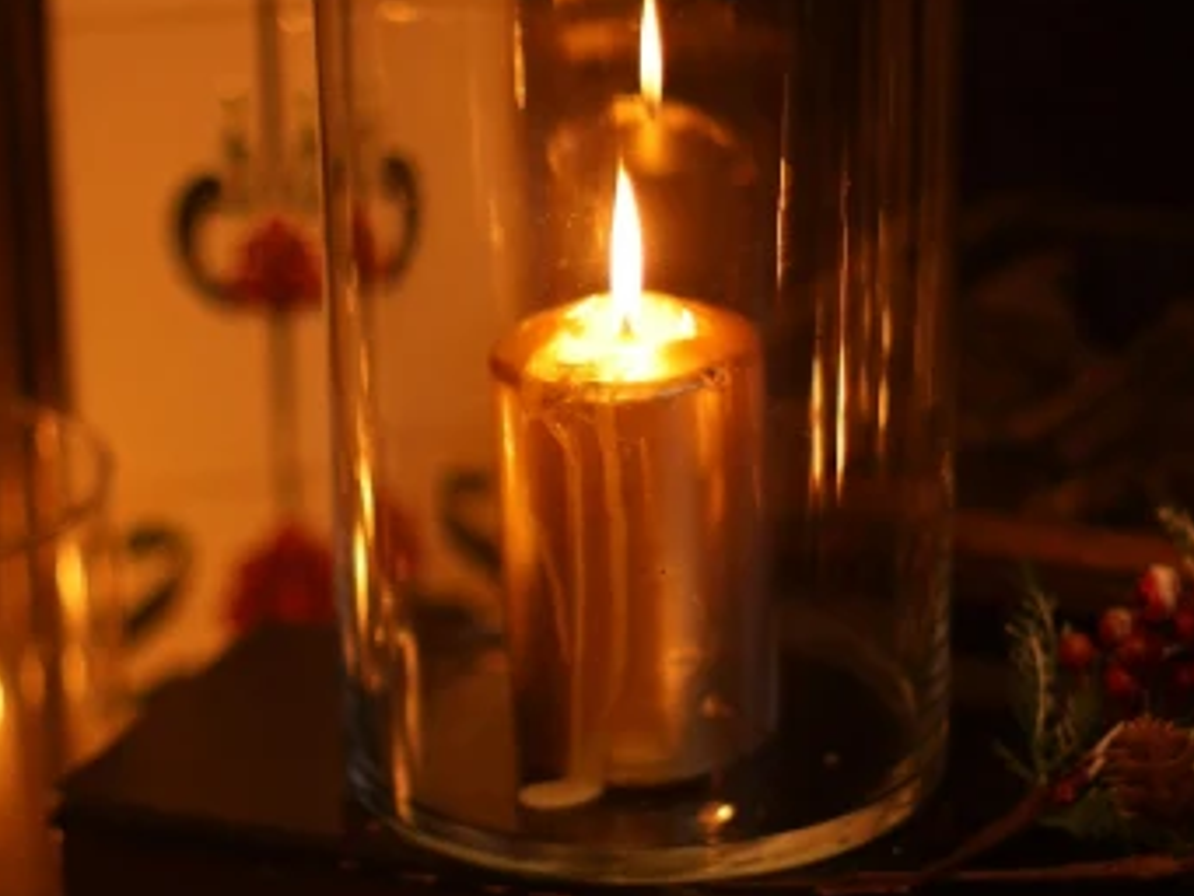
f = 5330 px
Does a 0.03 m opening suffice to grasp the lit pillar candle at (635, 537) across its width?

No

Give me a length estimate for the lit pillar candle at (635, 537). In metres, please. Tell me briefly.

0.14 m or so.

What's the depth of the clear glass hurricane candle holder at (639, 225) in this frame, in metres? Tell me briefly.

That's 1.26 m.

